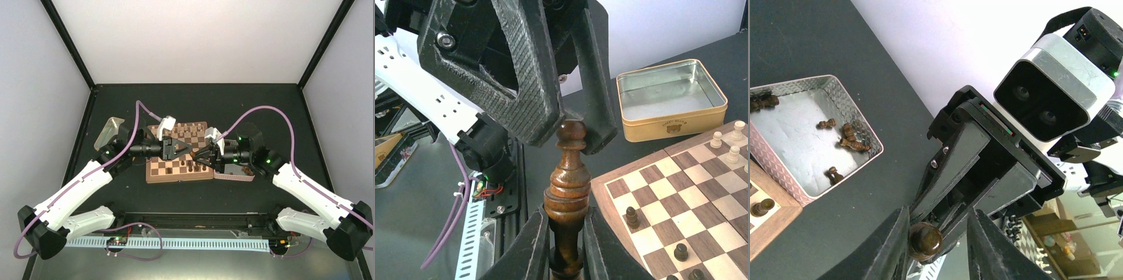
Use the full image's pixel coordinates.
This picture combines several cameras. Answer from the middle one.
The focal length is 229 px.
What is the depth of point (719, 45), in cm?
61.3
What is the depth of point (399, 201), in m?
0.559
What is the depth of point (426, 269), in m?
0.403
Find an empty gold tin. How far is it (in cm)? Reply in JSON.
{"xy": [672, 99], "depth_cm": 51.6}
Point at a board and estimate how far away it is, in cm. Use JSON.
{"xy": [690, 192], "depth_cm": 32.8}
